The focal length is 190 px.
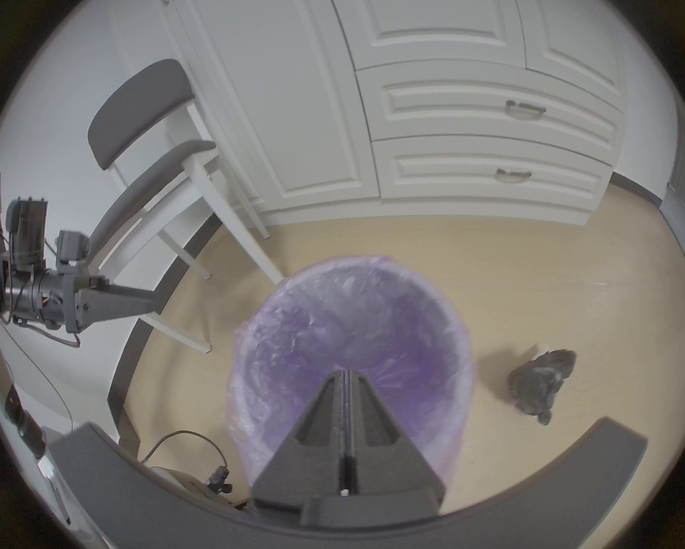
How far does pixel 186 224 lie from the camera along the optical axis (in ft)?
2.726

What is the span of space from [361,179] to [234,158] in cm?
45.7

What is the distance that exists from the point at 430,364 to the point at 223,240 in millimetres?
1079

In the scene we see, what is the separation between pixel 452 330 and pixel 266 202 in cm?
75.8

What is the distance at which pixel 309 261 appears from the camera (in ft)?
1.996

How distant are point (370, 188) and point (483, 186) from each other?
13.44 inches

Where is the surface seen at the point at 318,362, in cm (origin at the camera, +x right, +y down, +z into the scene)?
(-3.5, 12.5, 25.1)

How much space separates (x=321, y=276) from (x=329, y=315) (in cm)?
4.9

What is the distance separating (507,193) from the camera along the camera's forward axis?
41.6cm

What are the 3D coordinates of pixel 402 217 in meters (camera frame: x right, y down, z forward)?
(0.209, -0.199, 0.619)

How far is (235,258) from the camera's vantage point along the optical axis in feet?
2.466

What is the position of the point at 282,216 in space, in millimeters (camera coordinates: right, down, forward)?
(-257, -246, 757)

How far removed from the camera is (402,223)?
0.600m

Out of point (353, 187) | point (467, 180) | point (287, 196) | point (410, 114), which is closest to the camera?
point (410, 114)

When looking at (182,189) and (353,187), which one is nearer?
(182,189)

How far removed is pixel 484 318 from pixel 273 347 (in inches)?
16.53

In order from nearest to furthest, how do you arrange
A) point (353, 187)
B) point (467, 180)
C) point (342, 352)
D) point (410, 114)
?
1. point (342, 352)
2. point (410, 114)
3. point (467, 180)
4. point (353, 187)

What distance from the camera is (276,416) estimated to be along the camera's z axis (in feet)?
0.504

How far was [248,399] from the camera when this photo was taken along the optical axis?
0.508ft

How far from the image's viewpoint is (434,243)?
0.512 metres

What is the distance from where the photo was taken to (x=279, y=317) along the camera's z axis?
21.9 cm

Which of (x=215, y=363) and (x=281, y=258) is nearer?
(x=215, y=363)

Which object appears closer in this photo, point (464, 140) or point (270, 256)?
point (464, 140)
